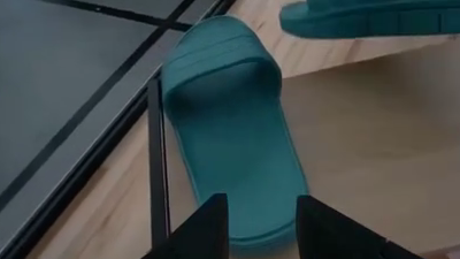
[request] Determine the left-right offset of the slide at (445, 4) from the fingertips.
(A) 128 millimeters left
(B) 128 millimeters right
[reply] B
[request] From the wrist camera's point of view, how high or low is the slide at (445, 4) relative to the gripper's aim?
(A) 63 millimeters down
(B) 63 millimeters up
[reply] B
[request] Depth of the slide at (445, 4) from the viewer?
(A) 445 millimeters
(B) 237 millimeters
(C) 1564 millimeters
(D) 834 millimeters
[reply] B
